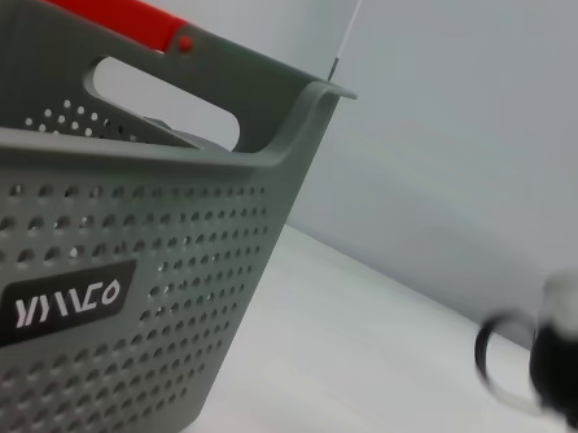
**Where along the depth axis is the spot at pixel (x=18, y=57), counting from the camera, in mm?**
487 mm.

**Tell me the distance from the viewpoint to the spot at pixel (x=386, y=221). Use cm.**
89.9 cm.

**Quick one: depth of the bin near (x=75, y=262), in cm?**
25.4 cm.

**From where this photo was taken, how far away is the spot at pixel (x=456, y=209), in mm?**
868 mm.

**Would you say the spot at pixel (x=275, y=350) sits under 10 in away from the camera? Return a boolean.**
False

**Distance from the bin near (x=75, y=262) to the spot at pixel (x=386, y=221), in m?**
0.670 m.

